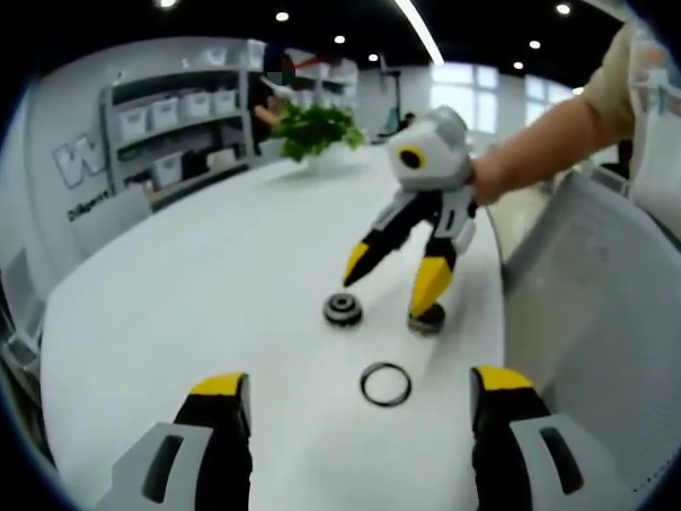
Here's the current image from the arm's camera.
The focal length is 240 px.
1. camera to pixel <452, 125> distance pls
Give it in inches. Round it. Just the number.
7
2. Pixel <177, 160> and pixel <354, 350>: which is further from the camera?
pixel <177, 160>
3. Find the distance between pixel <215, 158> and the camera. Give it in inches. Round it. Just the number.
83
